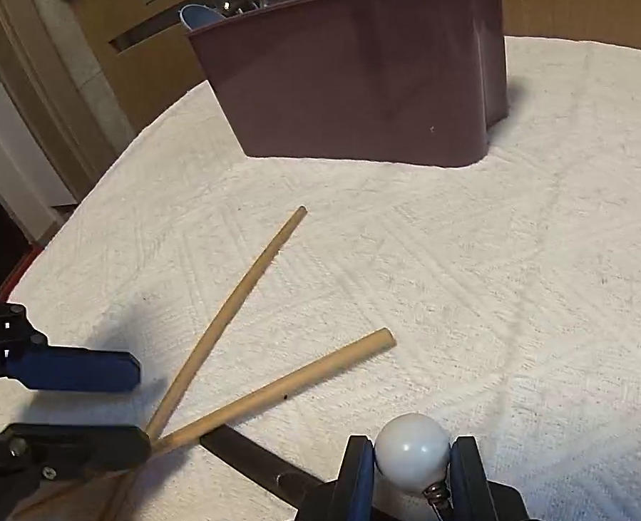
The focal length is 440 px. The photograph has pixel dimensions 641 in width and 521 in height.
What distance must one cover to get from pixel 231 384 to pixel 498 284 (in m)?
0.12

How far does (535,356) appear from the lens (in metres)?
0.13

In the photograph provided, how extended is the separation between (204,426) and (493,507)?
117mm

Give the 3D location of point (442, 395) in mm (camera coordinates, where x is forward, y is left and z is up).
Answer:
(137, -40, -45)

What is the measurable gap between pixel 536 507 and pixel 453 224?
0.13m

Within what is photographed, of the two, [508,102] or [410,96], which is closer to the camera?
[410,96]

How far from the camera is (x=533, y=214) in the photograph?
182 millimetres

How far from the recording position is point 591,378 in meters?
0.12

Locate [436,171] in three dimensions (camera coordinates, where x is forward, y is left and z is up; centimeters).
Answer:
(22.9, -6.0, 4.9)

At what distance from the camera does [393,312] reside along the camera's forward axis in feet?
0.56

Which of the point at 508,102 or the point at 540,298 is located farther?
the point at 508,102

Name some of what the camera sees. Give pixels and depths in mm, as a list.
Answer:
- white ball [413, 444]: 107 mm
- dark flat strip [258, 458]: 140 mm
- maroon utensil holder [372, 66]: 206 mm

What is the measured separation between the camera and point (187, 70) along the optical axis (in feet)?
2.05

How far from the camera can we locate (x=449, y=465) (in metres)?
0.11

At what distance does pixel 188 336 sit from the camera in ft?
0.67

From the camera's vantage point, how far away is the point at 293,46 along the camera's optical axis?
22.0 cm

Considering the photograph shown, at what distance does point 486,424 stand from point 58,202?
2.06 m
